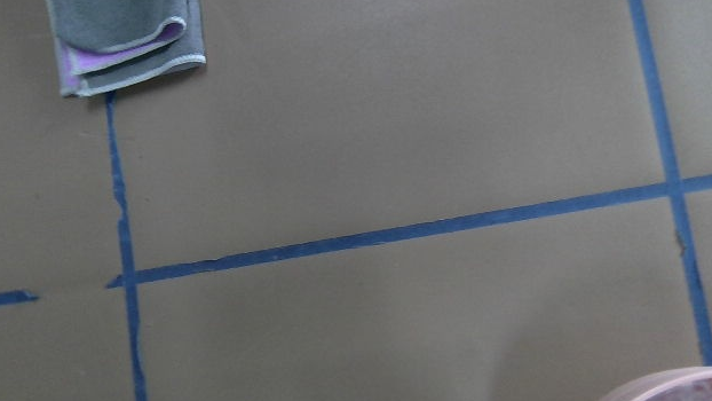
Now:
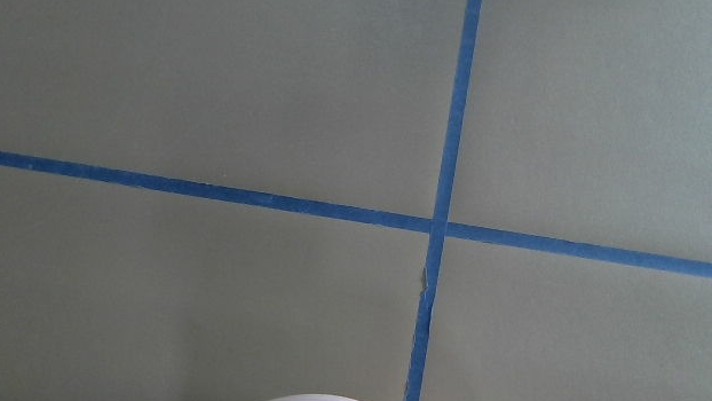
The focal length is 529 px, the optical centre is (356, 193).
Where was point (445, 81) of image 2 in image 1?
[629, 52]
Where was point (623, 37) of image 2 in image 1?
out of view
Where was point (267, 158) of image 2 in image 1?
[488, 178]
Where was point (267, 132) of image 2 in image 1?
[479, 154]
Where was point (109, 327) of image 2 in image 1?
[398, 380]
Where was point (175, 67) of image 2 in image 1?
[375, 124]
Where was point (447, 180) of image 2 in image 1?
[665, 141]
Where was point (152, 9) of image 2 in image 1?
[336, 81]
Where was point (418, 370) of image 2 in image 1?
[706, 328]
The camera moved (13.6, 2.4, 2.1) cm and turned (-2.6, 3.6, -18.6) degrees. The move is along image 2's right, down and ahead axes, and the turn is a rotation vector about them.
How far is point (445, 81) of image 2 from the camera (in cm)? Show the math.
Same point in image 1: (629, 52)
Lens distortion: small
With the camera's turn undone = (629, 52) rotated by (2.6, -3.6, 18.6) degrees = (624, 119)
Shift in x = 624 - 445 = 179 px
Pixels from centre = 624 - 356 = 268 px
Depth = (focal length * move right - pixels from centre * move ahead) / shift = (529 * 13.6 - 268 * 2.1) / 179 = (7194.4 - 562.8) / 179 = 6631.6 / 179 = 37.0 cm
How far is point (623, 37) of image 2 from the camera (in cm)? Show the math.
Same point in image 1: out of view, so can't triangulate
Depth ~ 37.0 cm
